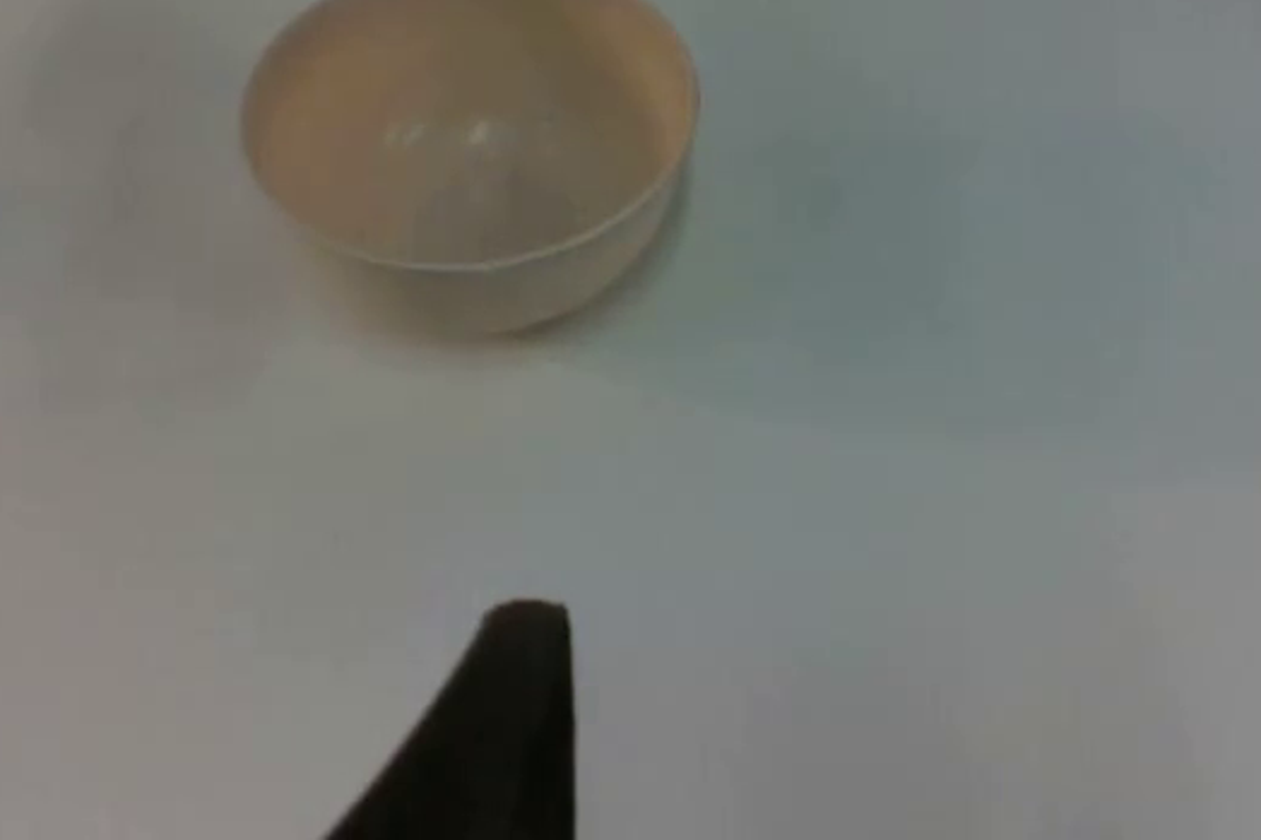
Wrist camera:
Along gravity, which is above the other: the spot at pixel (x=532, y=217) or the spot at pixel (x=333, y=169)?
spot at pixel (x=333, y=169)
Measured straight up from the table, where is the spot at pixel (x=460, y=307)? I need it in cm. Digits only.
3.8
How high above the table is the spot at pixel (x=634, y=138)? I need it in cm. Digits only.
2.4
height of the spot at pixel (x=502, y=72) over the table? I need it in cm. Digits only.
3.1
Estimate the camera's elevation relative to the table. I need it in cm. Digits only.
38.4
